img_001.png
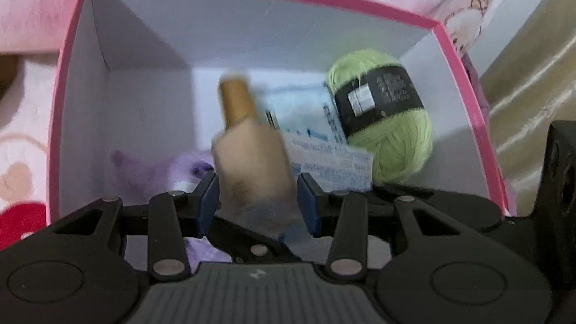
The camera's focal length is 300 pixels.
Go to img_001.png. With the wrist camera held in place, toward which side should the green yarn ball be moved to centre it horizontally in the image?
left
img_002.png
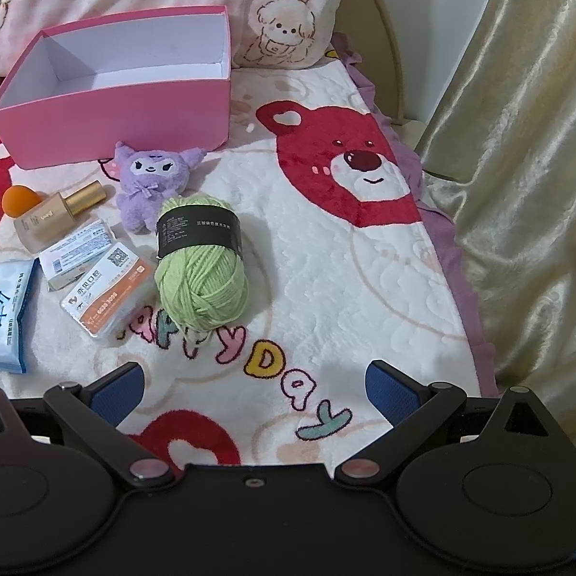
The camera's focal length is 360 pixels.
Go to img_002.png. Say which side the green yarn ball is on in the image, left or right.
left
